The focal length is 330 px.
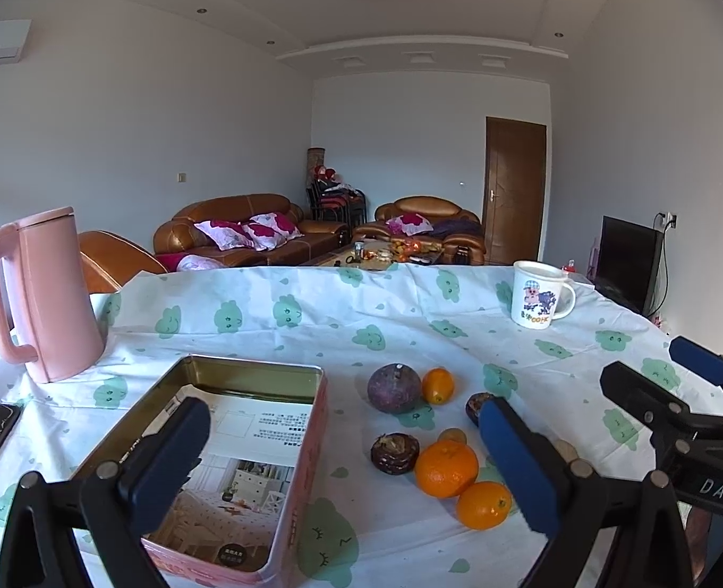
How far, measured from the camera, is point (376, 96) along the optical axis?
4.12 metres

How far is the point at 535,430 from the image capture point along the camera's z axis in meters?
0.26

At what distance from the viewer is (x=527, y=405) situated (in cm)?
29.4

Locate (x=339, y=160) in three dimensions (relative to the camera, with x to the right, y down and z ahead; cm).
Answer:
(-30.8, -200.5, 458.1)

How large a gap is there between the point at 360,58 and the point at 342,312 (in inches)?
174.10

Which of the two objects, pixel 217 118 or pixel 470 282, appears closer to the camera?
pixel 470 282

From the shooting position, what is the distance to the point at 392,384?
0.28 m

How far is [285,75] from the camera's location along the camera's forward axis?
367.6 cm

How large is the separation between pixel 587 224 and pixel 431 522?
11.409 feet

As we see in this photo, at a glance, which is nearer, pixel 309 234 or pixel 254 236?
pixel 254 236

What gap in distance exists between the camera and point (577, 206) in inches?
114.56

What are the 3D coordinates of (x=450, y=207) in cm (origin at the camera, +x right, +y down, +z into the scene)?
(113.5, -110.8, 394.0)

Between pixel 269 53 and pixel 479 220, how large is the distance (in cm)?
361.0

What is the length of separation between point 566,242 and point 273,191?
3.67 m

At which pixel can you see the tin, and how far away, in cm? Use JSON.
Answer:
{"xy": [226, 470], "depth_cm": 21.1}

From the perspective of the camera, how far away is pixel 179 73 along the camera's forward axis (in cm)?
216.7

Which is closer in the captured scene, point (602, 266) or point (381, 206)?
point (602, 266)

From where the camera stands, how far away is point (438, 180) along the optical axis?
422.3 cm
